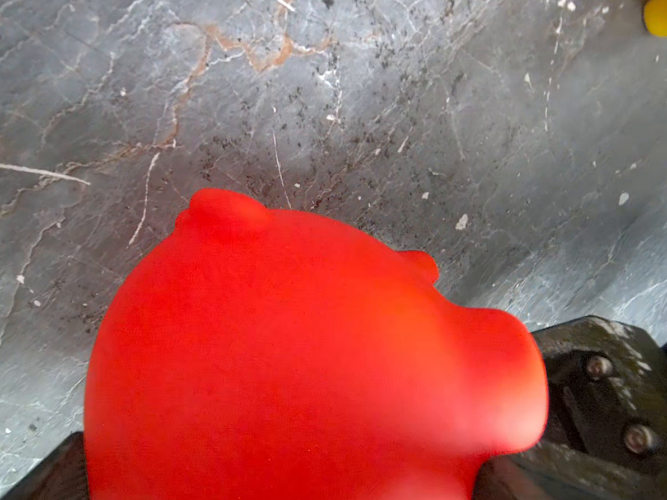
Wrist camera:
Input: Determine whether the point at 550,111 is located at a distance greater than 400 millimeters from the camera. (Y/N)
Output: N.
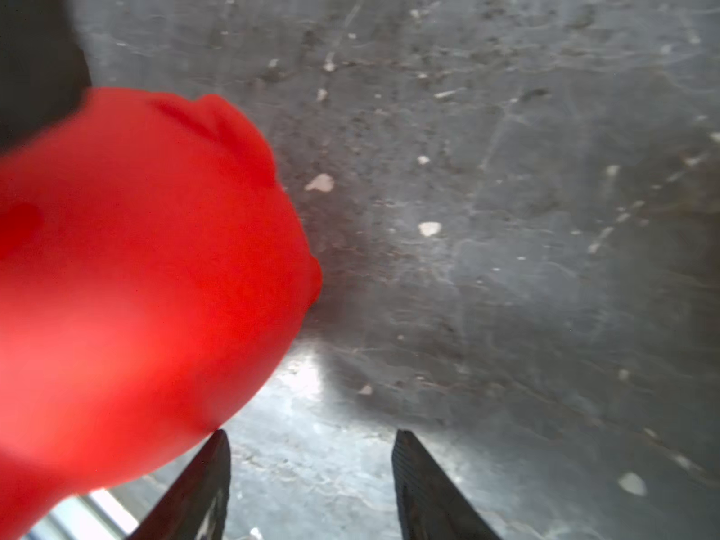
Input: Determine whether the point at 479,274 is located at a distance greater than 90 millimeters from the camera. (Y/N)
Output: Y.
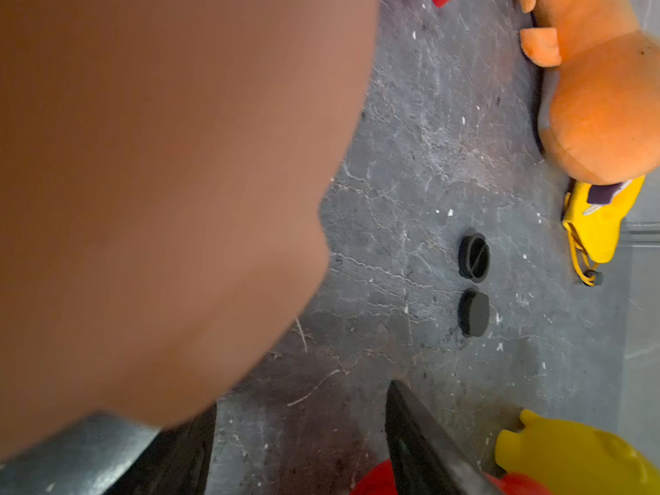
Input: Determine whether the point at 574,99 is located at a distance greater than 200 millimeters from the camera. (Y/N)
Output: Y.
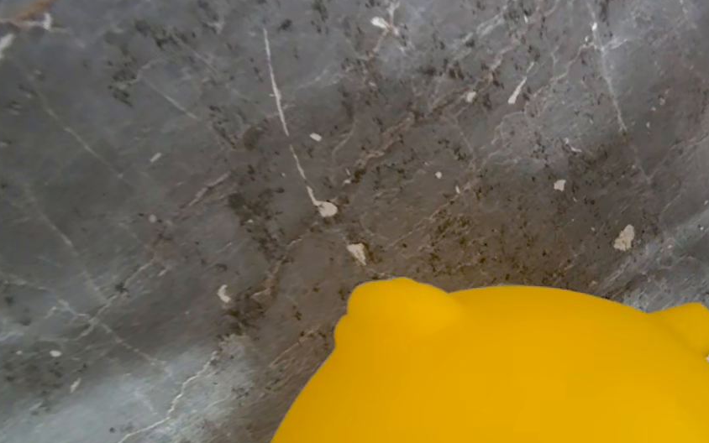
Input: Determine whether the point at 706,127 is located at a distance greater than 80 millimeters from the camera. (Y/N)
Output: Y.
